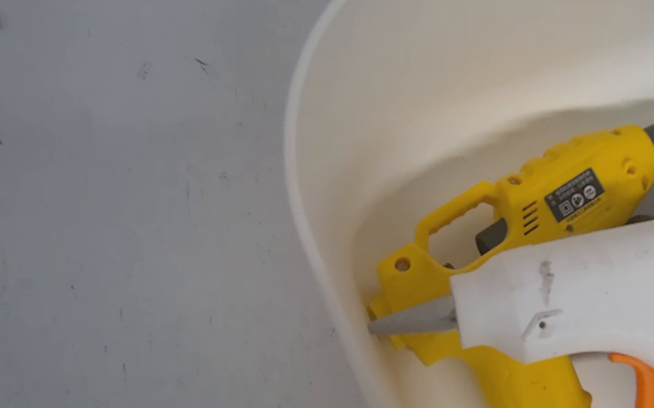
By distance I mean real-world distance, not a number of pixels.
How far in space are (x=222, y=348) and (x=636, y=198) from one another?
0.146 meters

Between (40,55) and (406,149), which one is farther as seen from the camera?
(40,55)

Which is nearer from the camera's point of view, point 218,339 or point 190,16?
point 218,339

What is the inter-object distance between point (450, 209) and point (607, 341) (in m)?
0.064

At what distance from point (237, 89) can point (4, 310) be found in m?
0.100

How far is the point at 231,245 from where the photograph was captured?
0.178 metres

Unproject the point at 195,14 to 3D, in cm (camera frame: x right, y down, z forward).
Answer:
(-4.3, -6.2, 20.1)

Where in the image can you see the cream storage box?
[326, 86]

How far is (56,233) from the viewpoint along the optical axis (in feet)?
0.604

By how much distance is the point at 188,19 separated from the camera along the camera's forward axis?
0.201 meters

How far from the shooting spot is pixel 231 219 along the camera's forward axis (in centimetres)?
18.0

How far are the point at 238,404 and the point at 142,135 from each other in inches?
3.67

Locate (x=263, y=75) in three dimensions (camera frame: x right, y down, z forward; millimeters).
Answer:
(-20, -43, 193)

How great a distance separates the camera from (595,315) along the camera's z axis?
9.8 centimetres

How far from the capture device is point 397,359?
15.2cm

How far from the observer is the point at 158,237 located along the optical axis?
181 millimetres

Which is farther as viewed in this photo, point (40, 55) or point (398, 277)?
point (40, 55)

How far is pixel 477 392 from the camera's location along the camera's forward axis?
0.499 ft
